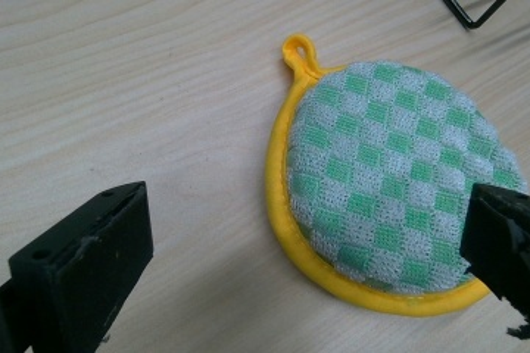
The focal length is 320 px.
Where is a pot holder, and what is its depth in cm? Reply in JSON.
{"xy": [383, 147], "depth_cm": 13.9}
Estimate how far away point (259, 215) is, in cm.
15.1
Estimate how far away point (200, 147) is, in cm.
15.8
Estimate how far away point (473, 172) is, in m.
0.139
